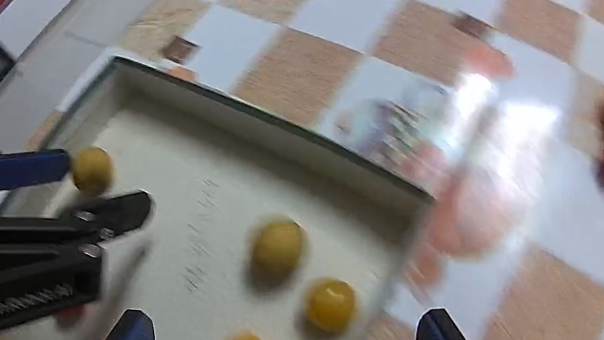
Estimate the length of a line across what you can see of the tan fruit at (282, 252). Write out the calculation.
Physical span: about 2.4 cm
Edges: (250, 252), (304, 252)
Span in the image = 304 - 250 = 54 px
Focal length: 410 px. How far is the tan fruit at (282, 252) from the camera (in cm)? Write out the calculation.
Depth = focal length * physical span / span in the image = 410 * 2.4 / 54 = 18.2 cm
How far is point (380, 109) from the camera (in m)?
0.22
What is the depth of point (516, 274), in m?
0.17
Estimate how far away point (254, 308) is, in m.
0.19
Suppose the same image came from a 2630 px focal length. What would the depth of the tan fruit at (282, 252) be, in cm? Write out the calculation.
Depth = focal length * physical span / span in the image = 2630 * 2.4 / 54 = 116.9 cm
